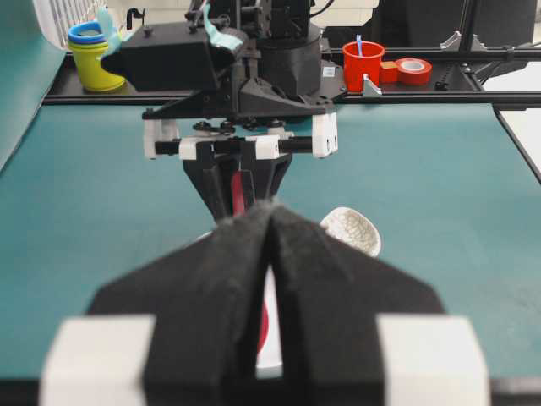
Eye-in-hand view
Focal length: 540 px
Of the spot at pixel 517,302 and the spot at pixel 243,113, which sits deeper in the scene?
=> The spot at pixel 517,302
What's the depth of the spot at pixel 66,369 in this frame? (Unit: meters)
=> 0.055 meters
I'd like to know the distance between the spot at pixel 517,302 and the spot at pixel 261,233. (Unit: meters)
=> 0.460 meters
What distance is the spot at pixel 430,174 from the camera at? (Unit: meters)
=> 0.641 meters
